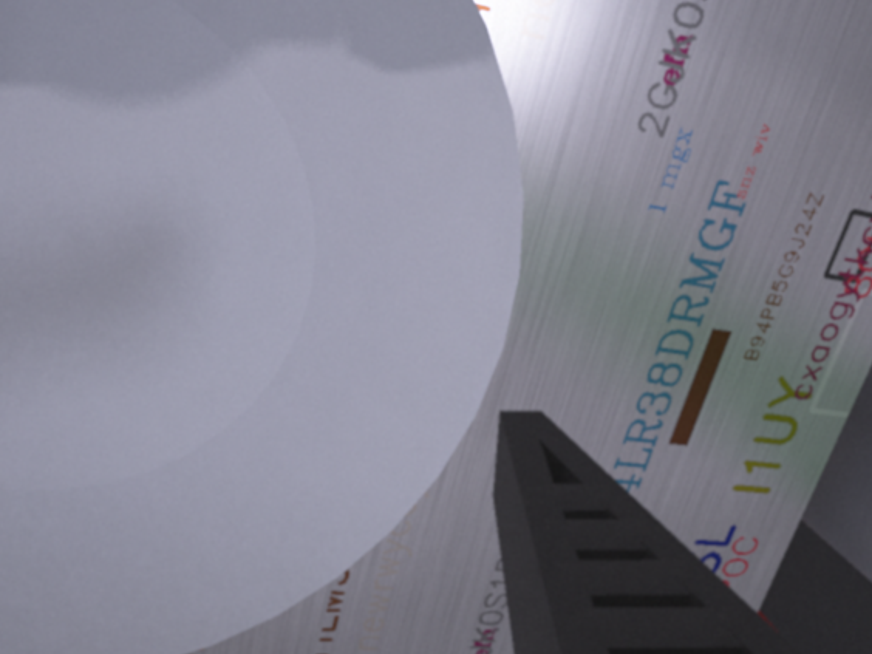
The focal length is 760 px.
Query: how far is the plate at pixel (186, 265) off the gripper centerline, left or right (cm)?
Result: left 3.5 centimeters
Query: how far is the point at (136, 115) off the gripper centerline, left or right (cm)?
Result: left 4.4 centimeters
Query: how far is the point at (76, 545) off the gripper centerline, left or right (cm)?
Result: left 7.2 centimeters
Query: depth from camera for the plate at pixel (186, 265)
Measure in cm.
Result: 20.6 centimeters
